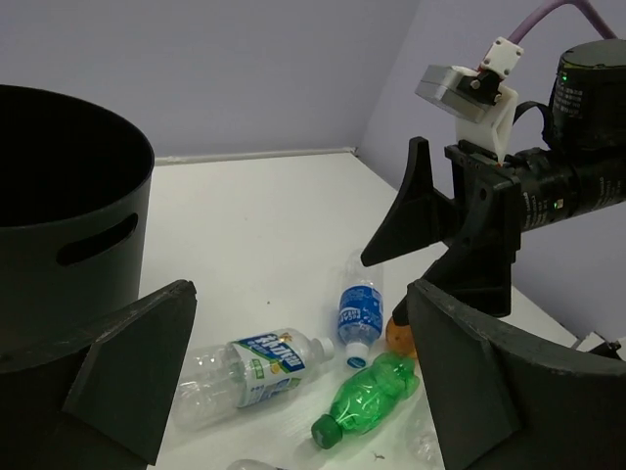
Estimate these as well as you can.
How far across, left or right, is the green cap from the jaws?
right by 18 mm
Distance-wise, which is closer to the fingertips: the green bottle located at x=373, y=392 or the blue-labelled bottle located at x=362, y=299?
the green bottle
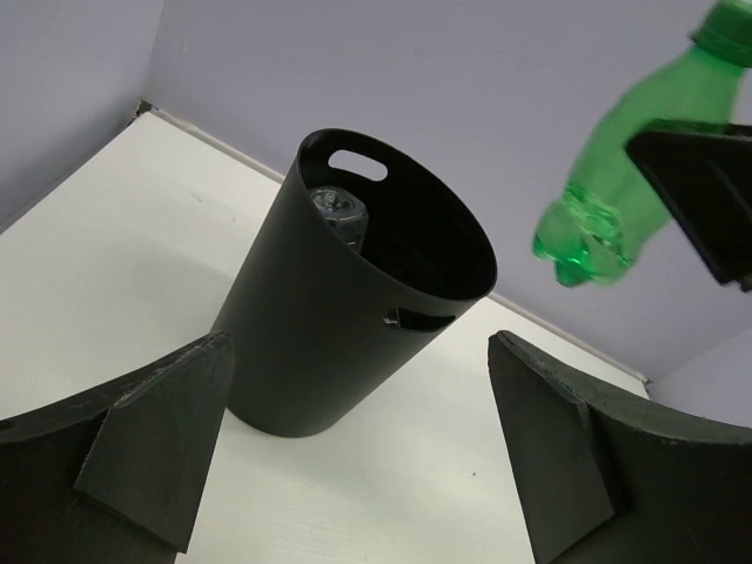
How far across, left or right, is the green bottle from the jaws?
right by 126 mm
